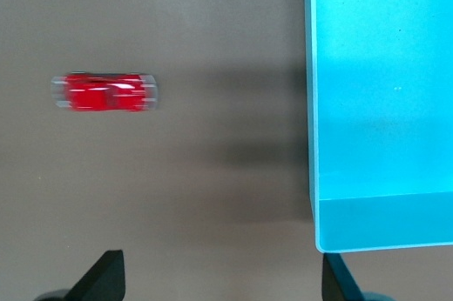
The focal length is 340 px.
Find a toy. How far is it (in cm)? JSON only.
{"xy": [105, 93], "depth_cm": 40.9}
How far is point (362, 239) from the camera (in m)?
0.388
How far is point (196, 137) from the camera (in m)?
0.440
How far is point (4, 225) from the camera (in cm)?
48.9
